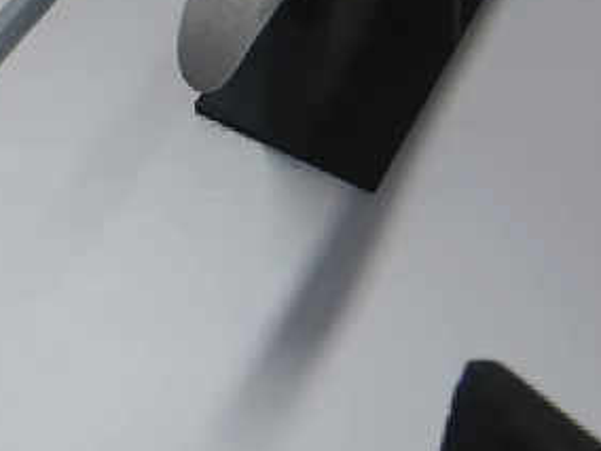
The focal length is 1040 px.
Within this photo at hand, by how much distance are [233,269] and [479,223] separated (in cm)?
9.3

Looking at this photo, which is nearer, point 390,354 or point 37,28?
point 390,354

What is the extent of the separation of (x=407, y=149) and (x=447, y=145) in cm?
1.6

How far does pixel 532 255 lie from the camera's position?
1.275 feet

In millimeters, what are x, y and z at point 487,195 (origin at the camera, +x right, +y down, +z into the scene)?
(69, -11, 399)

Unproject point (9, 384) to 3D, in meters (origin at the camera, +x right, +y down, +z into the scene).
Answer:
(-0.098, 0.054, 0.343)

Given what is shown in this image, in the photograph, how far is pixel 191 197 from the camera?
38.5 centimetres

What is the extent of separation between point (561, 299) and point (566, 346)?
0.018 metres

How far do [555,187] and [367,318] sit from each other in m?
0.093

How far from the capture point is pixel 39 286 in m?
0.361

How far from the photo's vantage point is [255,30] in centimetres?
24.8

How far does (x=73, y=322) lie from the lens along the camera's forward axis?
1.168ft

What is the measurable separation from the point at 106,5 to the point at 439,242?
167 millimetres

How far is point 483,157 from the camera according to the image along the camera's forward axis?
40.7 cm

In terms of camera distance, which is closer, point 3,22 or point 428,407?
point 428,407

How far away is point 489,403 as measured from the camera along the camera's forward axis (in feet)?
0.357

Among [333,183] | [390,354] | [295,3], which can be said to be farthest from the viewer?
[333,183]

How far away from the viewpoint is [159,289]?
0.366 meters

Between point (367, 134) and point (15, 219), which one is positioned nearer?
point (15, 219)

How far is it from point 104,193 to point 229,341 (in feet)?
0.245

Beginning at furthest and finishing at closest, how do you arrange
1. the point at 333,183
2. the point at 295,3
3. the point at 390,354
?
the point at 333,183, the point at 390,354, the point at 295,3

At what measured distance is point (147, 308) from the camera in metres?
0.362

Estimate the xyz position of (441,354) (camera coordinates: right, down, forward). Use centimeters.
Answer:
(4.8, 4.5, 36.6)
